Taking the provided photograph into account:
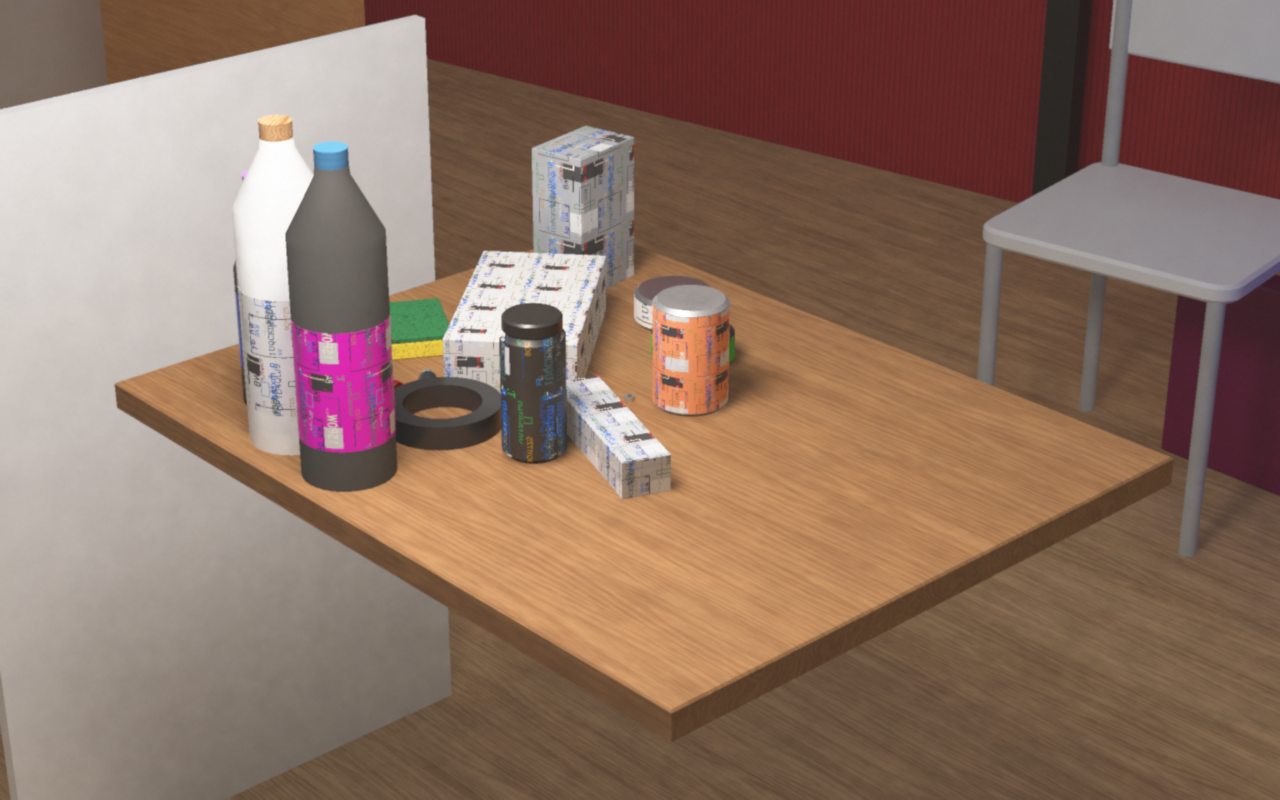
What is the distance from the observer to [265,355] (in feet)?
6.834

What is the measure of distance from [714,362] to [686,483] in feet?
0.516

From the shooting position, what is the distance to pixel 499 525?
1.998m

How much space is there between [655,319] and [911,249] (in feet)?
8.815

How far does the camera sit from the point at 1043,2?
15.893ft

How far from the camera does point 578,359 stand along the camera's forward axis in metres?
2.220

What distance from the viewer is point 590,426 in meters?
2.094

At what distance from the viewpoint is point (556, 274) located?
2.365 m

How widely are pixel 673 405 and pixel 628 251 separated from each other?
1.176 ft

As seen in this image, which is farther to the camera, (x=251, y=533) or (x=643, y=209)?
(x=643, y=209)

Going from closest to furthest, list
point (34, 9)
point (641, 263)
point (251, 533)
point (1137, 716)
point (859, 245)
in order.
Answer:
point (641, 263), point (251, 533), point (1137, 716), point (859, 245), point (34, 9)

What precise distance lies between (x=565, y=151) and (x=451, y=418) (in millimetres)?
405

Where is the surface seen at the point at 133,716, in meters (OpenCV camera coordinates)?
(-0.631, 0.394, 2.845)

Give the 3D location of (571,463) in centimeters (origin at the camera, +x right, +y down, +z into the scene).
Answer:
(-6.3, 5.9, 210.8)

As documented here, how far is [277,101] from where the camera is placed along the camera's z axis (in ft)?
8.858

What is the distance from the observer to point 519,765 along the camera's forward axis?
3.066 m

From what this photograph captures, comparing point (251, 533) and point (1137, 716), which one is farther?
point (1137, 716)
